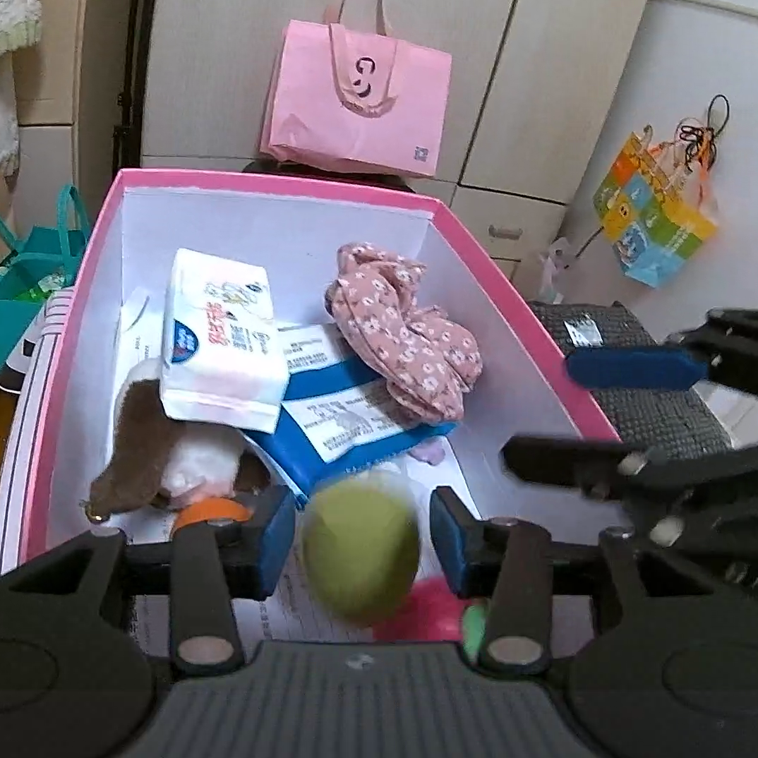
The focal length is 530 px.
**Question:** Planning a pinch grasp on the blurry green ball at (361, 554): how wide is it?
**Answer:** 0.033 m

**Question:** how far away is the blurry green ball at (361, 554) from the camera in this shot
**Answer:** 0.132 m

